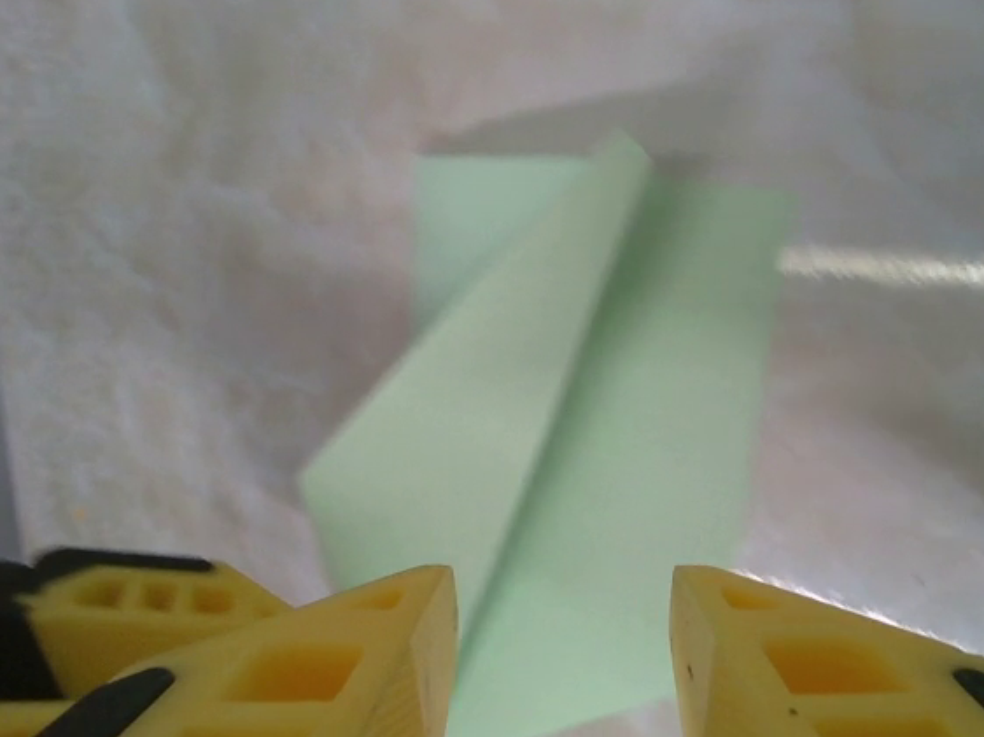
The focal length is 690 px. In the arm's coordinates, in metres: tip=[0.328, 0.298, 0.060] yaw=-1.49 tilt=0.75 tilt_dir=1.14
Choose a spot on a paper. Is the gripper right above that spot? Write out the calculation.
Paper: pixel (632, 492)
Spot straight below the gripper: (729, 499)
Gap right in the image: about -0.022 m
Gap up in the image: about -0.002 m
Image right, in the arm's axes = (cos(yaw), sin(yaw)) = (cos(-1.49), sin(-1.49)) = (0.081, -0.997)
Image up, in the arm's axes = (-sin(yaw), cos(yaw)) = (0.997, 0.081)
Move = gap right * image right + gap up * image up = -0.022 * (0.081, -0.997) + (-0.002) * (0.997, 0.081) = (-0.004, 0.022) m
New position = tip + move = (0.328, 0.298) + (-0.004, 0.022) = (0.324, 0.320) m
Distance to move = sqrt((-0.004)^2 + 0.022^2) = 0.022 m
Lined up (within 0.02 m)? 0.022 >= 0.02, so no
